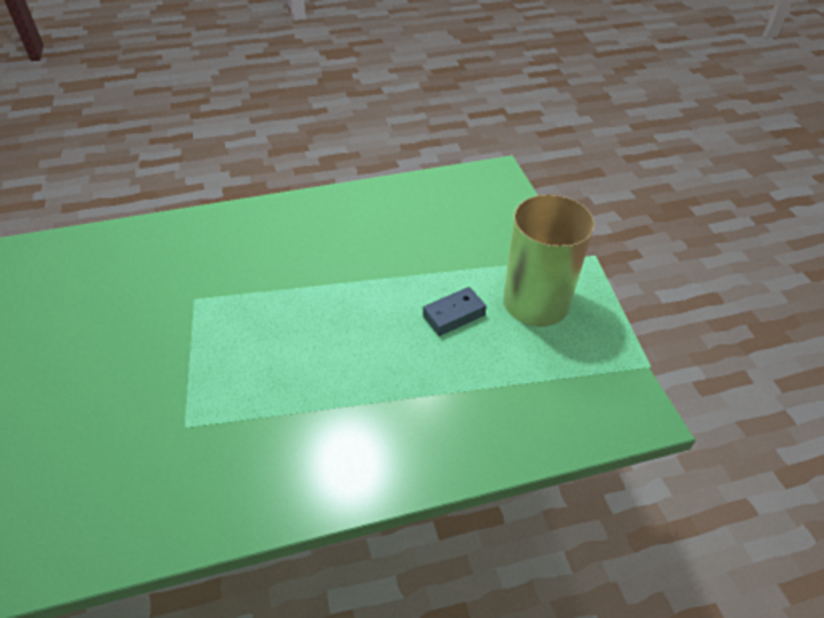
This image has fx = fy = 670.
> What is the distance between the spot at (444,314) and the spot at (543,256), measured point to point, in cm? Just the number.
18.4
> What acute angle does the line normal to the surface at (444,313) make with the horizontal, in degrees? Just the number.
89
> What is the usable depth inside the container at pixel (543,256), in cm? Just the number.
16.6
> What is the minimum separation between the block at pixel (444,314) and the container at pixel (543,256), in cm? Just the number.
3.6
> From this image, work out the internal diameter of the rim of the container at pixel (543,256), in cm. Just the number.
11.3
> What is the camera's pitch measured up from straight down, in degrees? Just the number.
42
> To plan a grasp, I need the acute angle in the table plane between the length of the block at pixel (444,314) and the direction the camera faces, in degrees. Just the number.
59
